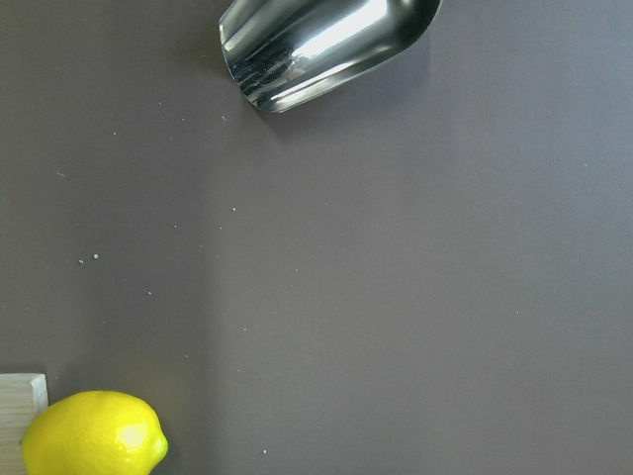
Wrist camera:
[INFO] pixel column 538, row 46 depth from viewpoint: 31.8 cm.
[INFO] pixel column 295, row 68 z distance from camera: 29.5 cm.
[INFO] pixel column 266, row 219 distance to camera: 32.5 cm.
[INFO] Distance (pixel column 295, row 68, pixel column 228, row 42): 4.7 cm.
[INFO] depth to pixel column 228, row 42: 29.7 cm.
